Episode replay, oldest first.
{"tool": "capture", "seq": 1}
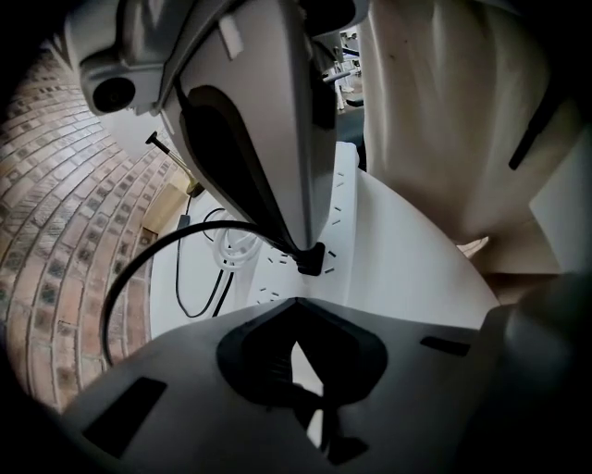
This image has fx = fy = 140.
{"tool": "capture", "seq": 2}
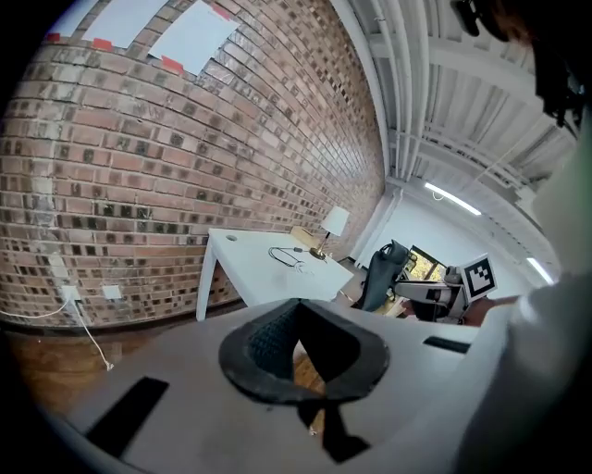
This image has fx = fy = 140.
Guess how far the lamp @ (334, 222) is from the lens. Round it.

35 in

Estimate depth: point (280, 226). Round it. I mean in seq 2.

42 in

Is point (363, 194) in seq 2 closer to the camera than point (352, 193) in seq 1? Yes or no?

no

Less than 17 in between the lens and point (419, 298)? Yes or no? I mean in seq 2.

yes

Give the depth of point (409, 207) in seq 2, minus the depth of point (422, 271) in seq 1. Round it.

123 in

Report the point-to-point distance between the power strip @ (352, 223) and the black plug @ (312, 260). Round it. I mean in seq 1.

2 in

